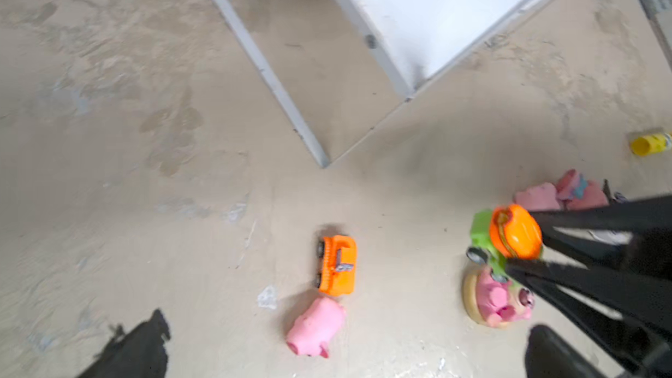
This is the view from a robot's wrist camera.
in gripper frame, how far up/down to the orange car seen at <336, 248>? 13 centimetres down
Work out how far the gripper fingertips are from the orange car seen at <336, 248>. Approx. 21 centimetres
